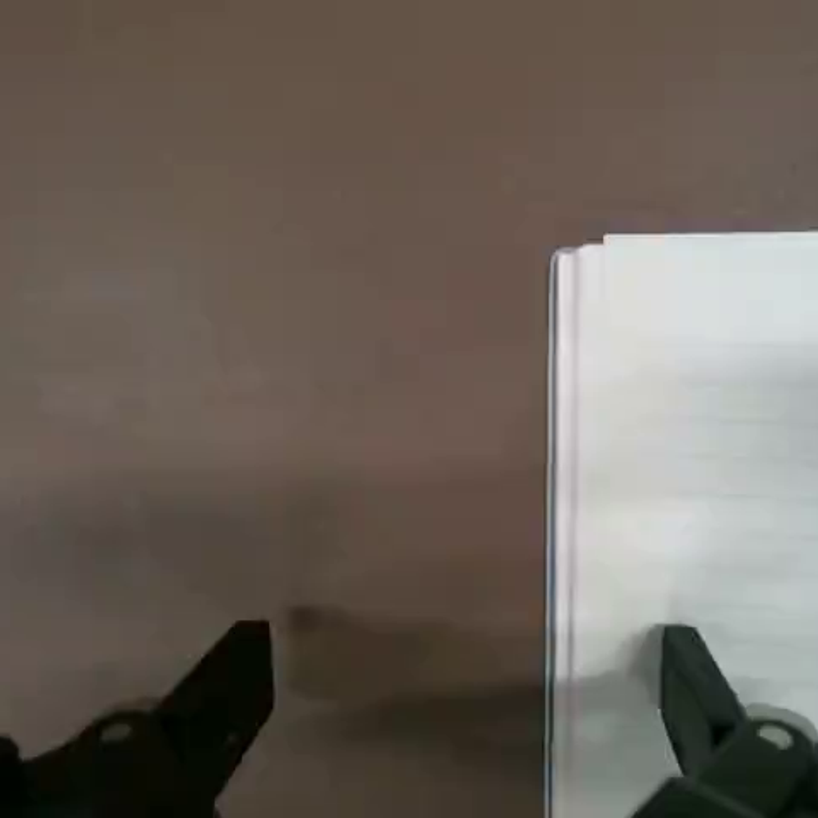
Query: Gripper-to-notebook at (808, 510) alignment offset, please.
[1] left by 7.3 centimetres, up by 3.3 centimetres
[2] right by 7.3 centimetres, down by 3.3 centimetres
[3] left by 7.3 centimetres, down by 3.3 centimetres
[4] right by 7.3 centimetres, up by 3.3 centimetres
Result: [4] right by 7.3 centimetres, up by 3.3 centimetres
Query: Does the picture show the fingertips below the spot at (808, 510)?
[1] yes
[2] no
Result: [1] yes
